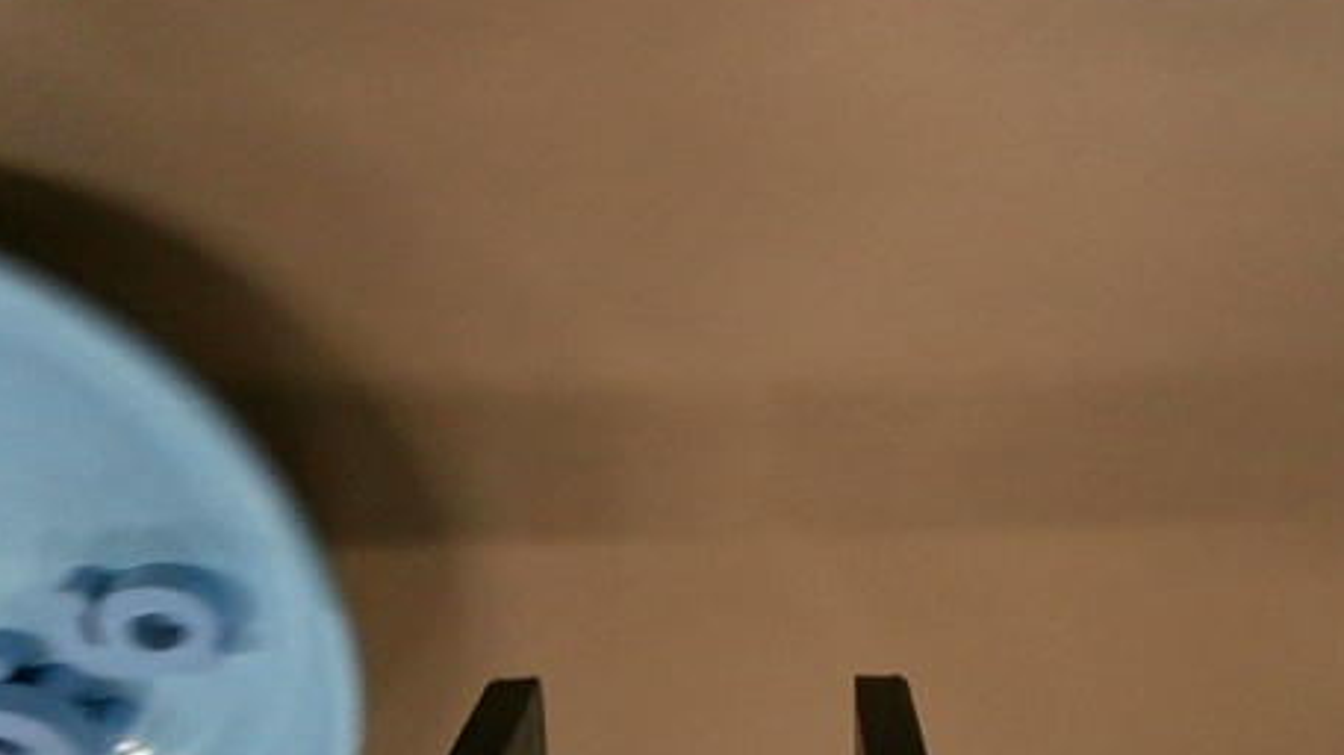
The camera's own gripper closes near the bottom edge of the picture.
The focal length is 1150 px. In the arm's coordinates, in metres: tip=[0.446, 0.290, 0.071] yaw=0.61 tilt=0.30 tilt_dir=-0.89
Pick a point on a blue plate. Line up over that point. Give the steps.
Blue plate: pixel (89, 641)
Going straight down, the gripper lands at: (707, 457)
Error right in the image ≈ -0.128 m
Error up in the image ≈ -0.034 m
Image right, in the arm's axes = (cos(yaw), sin(yaw)) = (cos(0.61), sin(0.61)) = (0.820, 0.573)
Image up, in the arm's axes = (-sin(yaw), cos(yaw)) = (-0.573, 0.820)
Move = error right × image right + error up × image up = -0.128 × (0.820, 0.573) + (-0.034) × (-0.573, 0.820) = (-0.085, -0.101) m
Goal = tip + move = (0.446, 0.290) + (-0.085, -0.101) = (0.361, 0.189) m
Distance to move = √((-0.085)² + (-0.101)²) = 0.132 m
Lined up before moving (within 0.02 m)? 0.132 ≥ 0.02, so no
